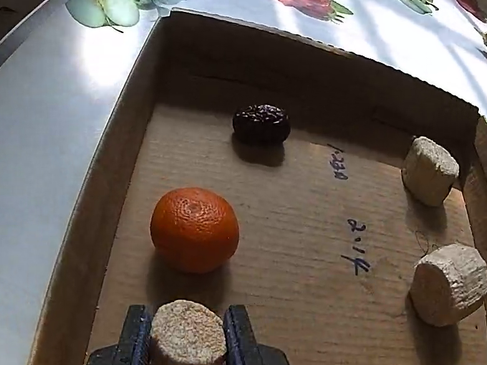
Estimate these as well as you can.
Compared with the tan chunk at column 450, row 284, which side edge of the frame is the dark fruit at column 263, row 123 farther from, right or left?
right
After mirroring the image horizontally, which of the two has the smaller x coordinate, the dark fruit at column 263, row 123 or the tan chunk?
the tan chunk
